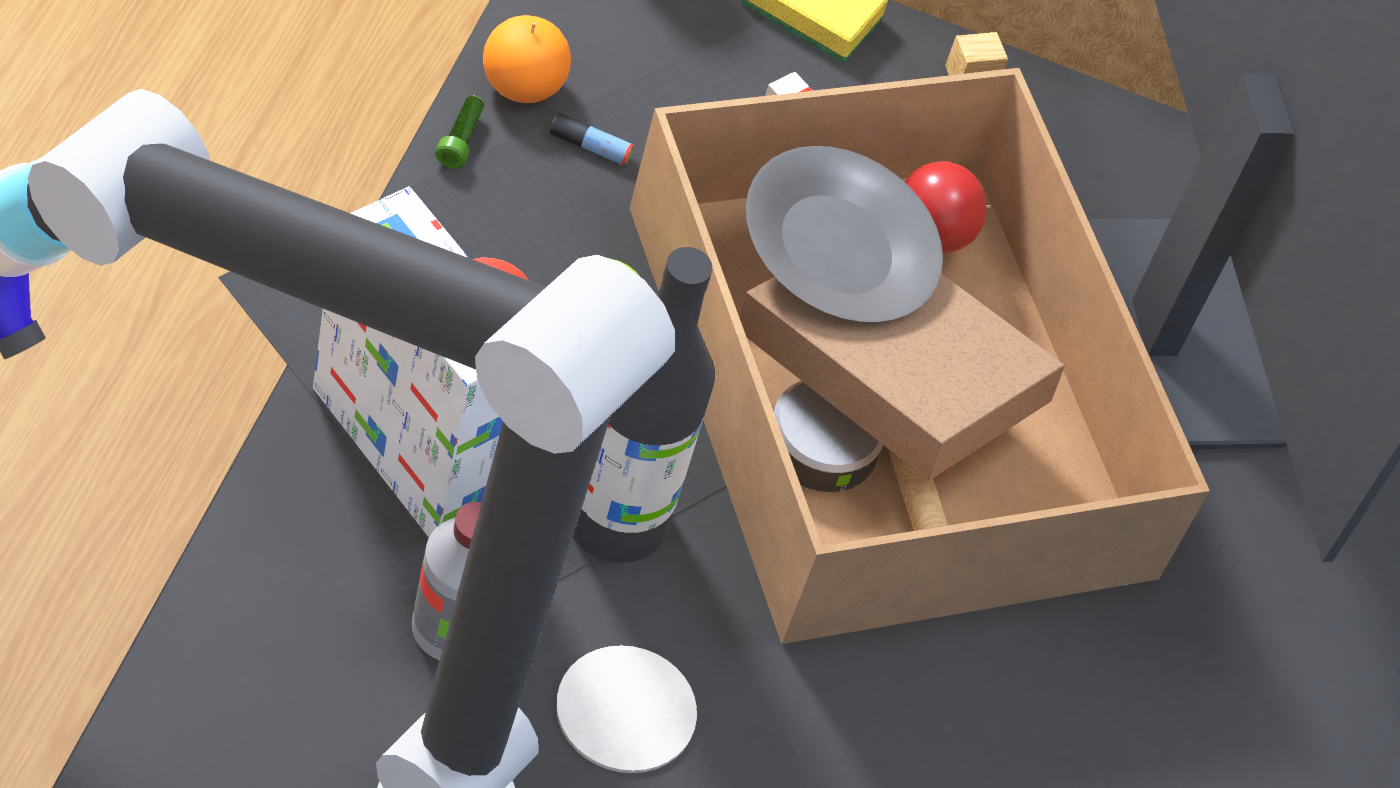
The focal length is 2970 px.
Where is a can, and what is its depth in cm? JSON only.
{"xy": [824, 441], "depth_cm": 217.9}
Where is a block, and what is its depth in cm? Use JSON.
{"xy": [976, 54], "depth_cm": 243.4}
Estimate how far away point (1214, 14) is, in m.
2.248
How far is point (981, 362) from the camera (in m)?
2.177
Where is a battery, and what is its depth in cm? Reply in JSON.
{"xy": [591, 139], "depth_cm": 233.6}
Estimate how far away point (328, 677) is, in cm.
203.7
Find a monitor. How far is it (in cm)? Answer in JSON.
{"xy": [1289, 241], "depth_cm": 212.0}
